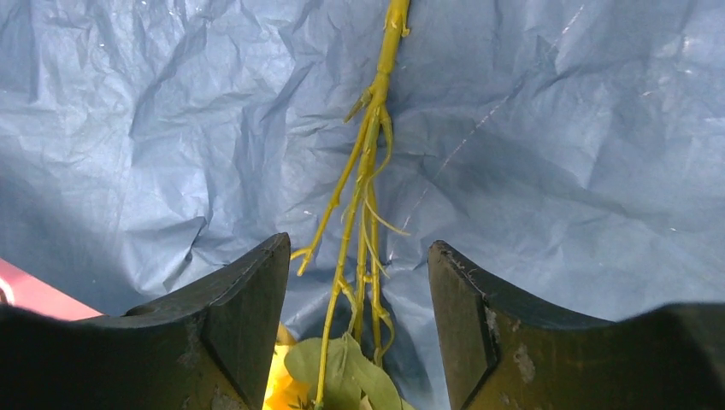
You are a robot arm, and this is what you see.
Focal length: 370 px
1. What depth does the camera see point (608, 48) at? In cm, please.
11.5 centimetres
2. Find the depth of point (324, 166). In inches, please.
6.9 inches
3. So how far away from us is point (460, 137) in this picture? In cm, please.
14.6 centimetres
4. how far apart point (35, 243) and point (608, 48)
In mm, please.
288 millimetres
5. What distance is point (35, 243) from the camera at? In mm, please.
207 millimetres
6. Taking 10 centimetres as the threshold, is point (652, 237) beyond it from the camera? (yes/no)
yes
